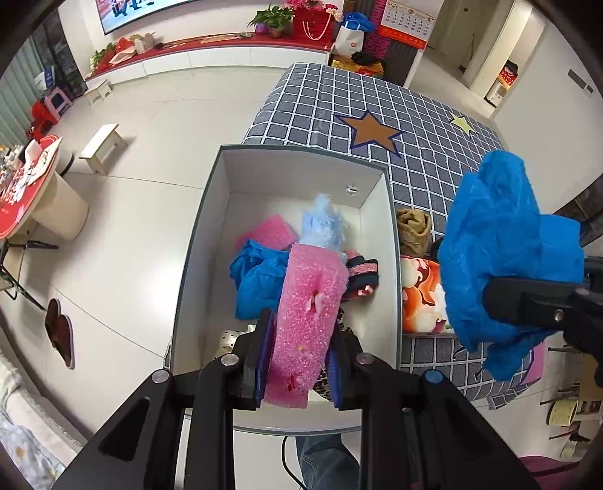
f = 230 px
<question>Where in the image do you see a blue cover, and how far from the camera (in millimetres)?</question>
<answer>column 256, row 279, 230 millimetres</answer>
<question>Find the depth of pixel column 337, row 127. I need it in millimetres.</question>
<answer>402</answer>
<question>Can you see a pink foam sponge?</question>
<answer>Yes</answer>
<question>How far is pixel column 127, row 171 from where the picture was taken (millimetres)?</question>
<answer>992</answer>
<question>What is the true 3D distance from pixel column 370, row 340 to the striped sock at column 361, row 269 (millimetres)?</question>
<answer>85</answer>
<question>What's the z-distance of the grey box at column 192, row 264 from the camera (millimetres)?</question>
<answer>199</answer>
